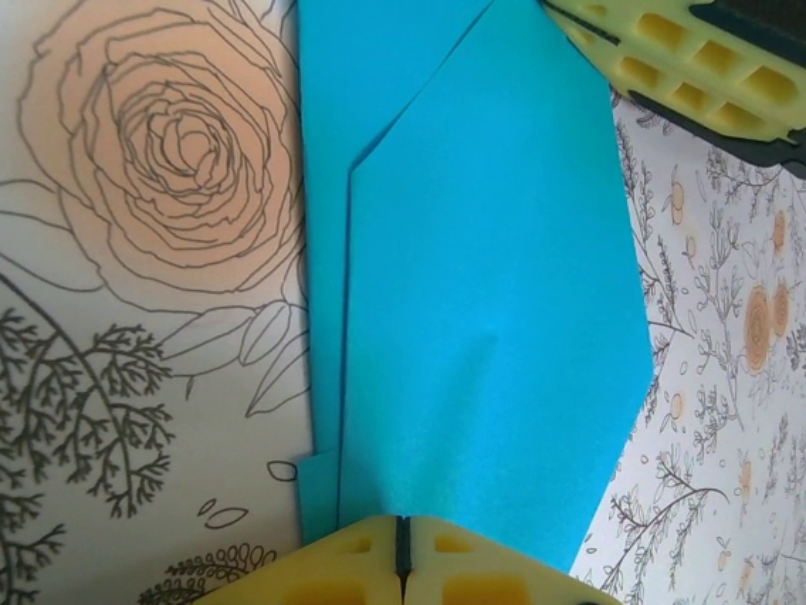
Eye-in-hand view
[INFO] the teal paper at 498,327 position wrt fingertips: Right by 0.8 inches, up by 1.0 inches, forward by 1.3 inches.
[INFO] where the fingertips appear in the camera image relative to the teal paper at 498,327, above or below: Below.
